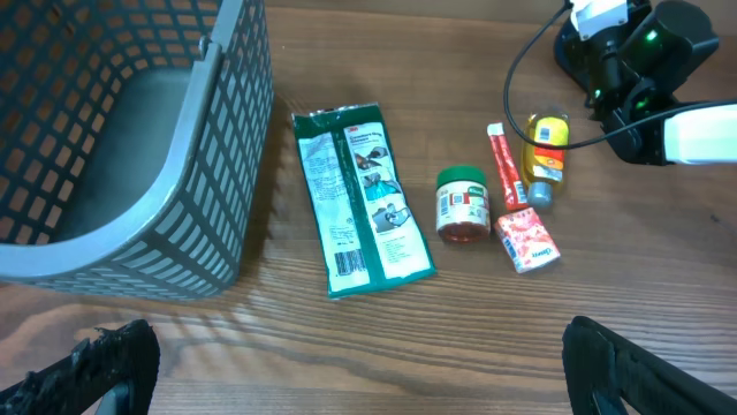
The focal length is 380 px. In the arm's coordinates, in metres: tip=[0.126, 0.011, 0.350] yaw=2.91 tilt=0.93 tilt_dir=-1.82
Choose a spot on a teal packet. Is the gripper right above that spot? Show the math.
Teal packet: pixel (372, 241)
Where the gripper would land: (360, 385)
Error right in the picture ≈ 0.012 m
Error up in the picture ≈ 0.170 m
Picture right, in the arm's axes = (cos(yaw), sin(yaw)) = (cos(2.91), sin(2.91)) = (-0.973, 0.230)
Picture up, in the arm's axes = (-sin(yaw), cos(yaw)) = (-0.230, -0.973)
Move = error right * picture right + error up * picture up = 0.012 * (-0.973, 0.230) + 0.170 * (-0.230, -0.973) = (-0.051, -0.163) m
Target = tip + move = (0.126, 0.011) + (-0.051, -0.163) = (0.075, -0.152) m
Length of the move = sqrt((-0.051)^2 + (-0.163)^2) = 0.171 m
Lined up (within 0.02 m)? 0.171 >= 0.02, so no
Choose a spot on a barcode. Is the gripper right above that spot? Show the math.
Barcode: pixel (349, 259)
Where the gripper would land: (360, 385)
Error right in the picture ≈ -0.017 m
Error up in the picture ≈ 0.144 m
Picture right, in the arm's axes = (cos(yaw), sin(yaw)) = (cos(2.91), sin(2.91)) = (-0.973, 0.230)
Picture up, in the arm's axes = (-sin(yaw), cos(yaw)) = (-0.230, -0.973)
Move = error right * picture right + error up * picture up = -0.017 * (-0.973, 0.230) + 0.144 * (-0.230, -0.973) = (-0.017, -0.144) m
Target = tip + move = (0.126, 0.011) + (-0.017, -0.144) = (0.109, -0.133) m
Length of the move = sqrt((-0.017)^2 + (-0.144)^2) = 0.145 m
Lined up (within 0.02 m)? 0.145 >= 0.02, so no
